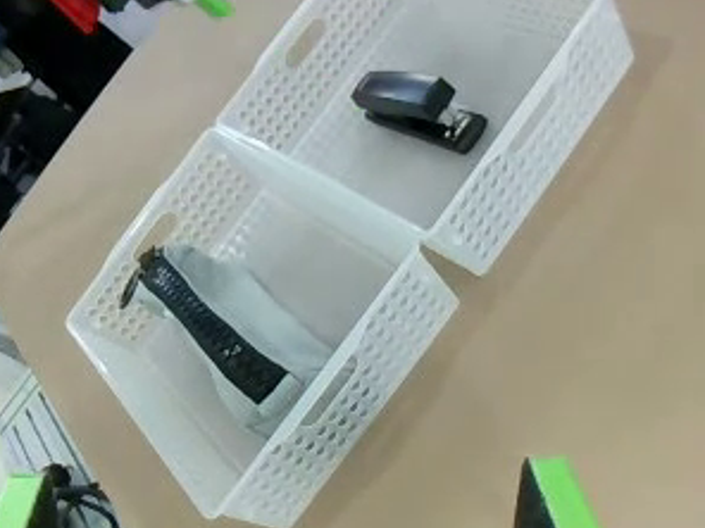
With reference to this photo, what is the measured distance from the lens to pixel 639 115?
0.554 metres

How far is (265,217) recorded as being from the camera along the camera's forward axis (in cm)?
73.8

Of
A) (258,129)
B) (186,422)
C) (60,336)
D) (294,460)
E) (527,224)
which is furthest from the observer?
(60,336)

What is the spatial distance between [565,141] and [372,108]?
18.0cm

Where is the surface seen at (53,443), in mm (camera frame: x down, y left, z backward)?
(225, 367, -1011)

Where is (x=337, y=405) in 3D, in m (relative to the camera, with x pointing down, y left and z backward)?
(0.087, 0.009, -0.527)

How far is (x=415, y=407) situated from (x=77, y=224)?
54.0 cm

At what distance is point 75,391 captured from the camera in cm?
78.4

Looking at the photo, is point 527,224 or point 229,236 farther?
point 229,236

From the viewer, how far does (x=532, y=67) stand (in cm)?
63.6

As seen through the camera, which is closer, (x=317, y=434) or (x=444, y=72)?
(x=317, y=434)

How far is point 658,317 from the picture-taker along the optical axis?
47.9cm

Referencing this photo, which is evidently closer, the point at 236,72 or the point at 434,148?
the point at 434,148

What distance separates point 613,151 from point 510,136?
8.6 centimetres

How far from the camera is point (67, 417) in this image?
77.2cm

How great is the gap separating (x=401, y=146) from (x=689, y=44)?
23.9 centimetres

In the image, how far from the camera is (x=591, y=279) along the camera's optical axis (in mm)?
518

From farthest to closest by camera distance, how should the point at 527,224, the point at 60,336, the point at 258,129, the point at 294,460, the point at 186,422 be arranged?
the point at 60,336
the point at 258,129
the point at 186,422
the point at 527,224
the point at 294,460

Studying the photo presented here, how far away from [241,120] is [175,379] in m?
0.227

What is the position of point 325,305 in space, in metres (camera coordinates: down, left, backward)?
(0.031, 0.020, -0.644)

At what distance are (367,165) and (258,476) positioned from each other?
28.7 cm

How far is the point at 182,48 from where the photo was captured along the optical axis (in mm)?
998

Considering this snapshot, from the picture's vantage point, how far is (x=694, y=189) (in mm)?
503
